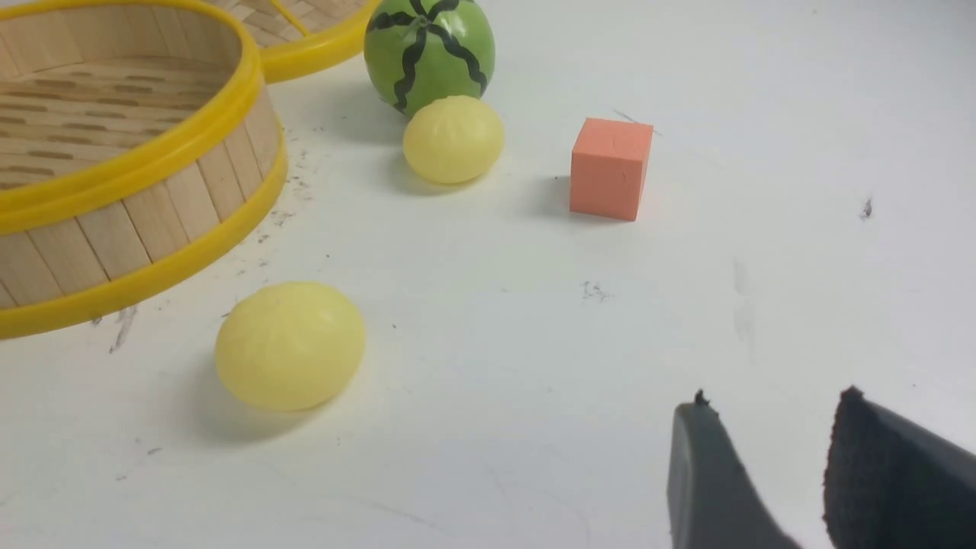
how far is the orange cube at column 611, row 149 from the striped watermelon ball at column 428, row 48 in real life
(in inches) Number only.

4.6

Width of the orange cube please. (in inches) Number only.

1.4

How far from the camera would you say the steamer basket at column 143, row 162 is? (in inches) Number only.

11.3

